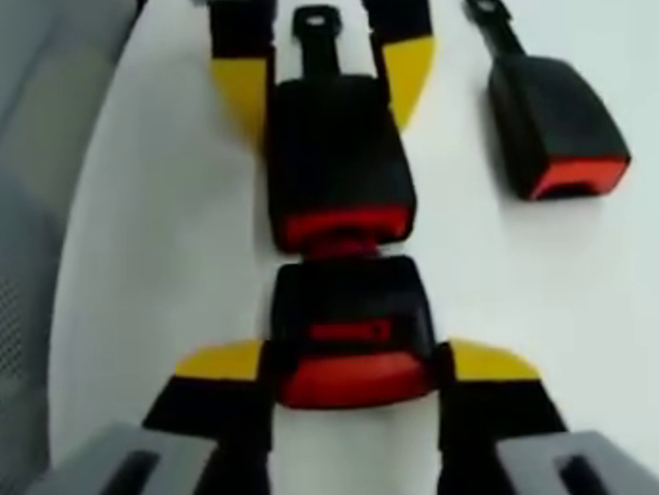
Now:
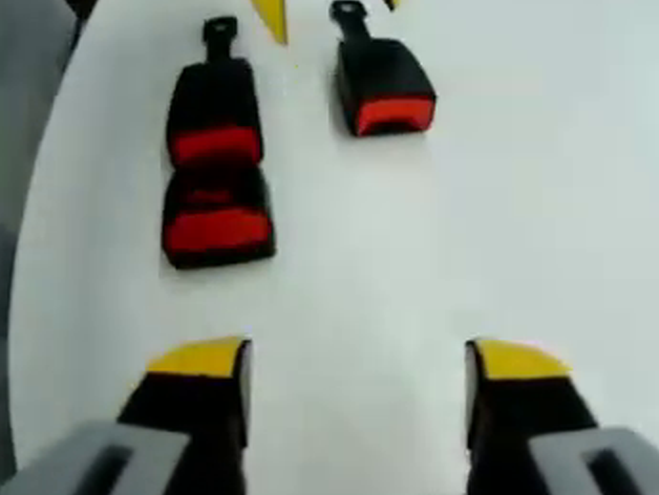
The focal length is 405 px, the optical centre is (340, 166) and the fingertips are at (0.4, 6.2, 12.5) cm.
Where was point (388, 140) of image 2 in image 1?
[563, 205]
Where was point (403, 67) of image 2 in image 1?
[593, 116]
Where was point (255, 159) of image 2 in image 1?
[398, 236]
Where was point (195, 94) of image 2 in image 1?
[304, 135]
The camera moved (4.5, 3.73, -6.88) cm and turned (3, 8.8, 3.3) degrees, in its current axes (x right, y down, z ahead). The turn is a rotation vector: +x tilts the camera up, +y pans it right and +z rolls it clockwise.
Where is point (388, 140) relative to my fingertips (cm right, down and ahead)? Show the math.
Match in image 1: (563, 205)
Lens distortion: too large to triangulate
Depth by eye: about 24.0 cm
Right of the camera = (x - centre x) * depth / focal length = (388 - 340) * 24.0 / 405 = 2.8 cm
Down from the camera = (y - centre y) * depth / focal length = (140 - 166) * 24.0 / 405 = -1.5 cm
From the fingertips = (right, down, depth) - fingertips = (2.8, -1.5, 24.0) - (0.4, 6.2, 12.5) = (2.4, -7.7, 11.5) cm
Between the fingers? no
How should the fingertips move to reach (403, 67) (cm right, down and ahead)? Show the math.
Match in image 1: (593, 116)
Lens distortion: too large to triangulate
Depth by eye: about 23.5 cm
Right of the camera: about 3.8 cm
Down from the camera: about -5.9 cm
From the fingertips = (right, down, depth) - fingertips = (3.8, -5.9, 23.5) - (0.4, 6.2, 12.5) = (3.4, -12.1, 11.0) cm
Between the fingers? no
